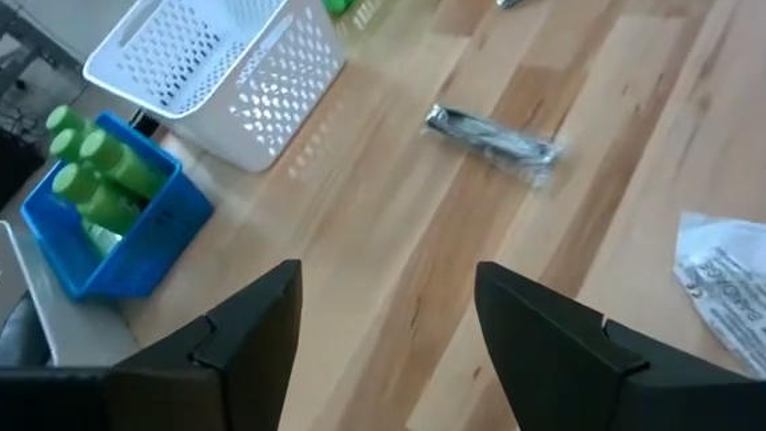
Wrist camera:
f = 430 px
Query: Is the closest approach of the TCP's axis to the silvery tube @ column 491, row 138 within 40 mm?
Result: No.
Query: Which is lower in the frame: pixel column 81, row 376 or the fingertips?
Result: Pixel column 81, row 376.
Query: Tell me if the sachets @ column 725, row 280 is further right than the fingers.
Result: Yes.
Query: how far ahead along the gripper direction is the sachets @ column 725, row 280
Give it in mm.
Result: Approximately 66 mm.
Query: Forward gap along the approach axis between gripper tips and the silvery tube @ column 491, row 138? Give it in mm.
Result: Approximately 160 mm.
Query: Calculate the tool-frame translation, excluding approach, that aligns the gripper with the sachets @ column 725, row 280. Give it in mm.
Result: Right 152 mm; down 36 mm.
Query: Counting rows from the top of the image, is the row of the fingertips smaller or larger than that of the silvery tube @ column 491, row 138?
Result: Larger.
